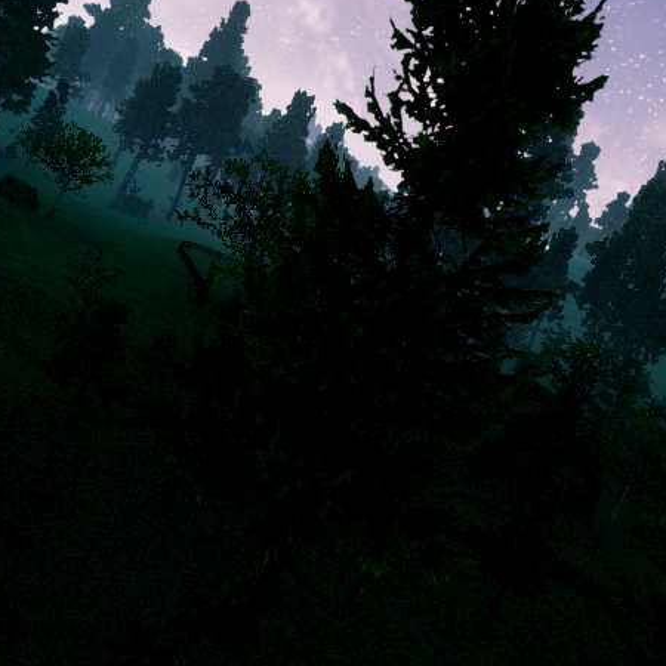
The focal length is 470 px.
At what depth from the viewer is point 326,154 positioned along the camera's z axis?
403 inches

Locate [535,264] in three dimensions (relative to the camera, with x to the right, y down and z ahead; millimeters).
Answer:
(4258, -1474, 9360)

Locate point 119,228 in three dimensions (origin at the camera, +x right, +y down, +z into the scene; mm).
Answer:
(-31369, -16229, 73935)

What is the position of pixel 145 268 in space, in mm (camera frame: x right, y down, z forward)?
(-20113, -7532, 54417)

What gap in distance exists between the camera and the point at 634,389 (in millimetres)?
63696

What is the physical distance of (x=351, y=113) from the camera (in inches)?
396

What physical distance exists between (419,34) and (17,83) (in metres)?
84.4

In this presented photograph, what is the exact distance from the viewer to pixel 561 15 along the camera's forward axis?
8.42 metres

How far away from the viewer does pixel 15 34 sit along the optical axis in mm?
72822

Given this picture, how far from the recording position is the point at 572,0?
10103mm

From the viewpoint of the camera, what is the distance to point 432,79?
36.9 ft

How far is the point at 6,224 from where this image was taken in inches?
1730
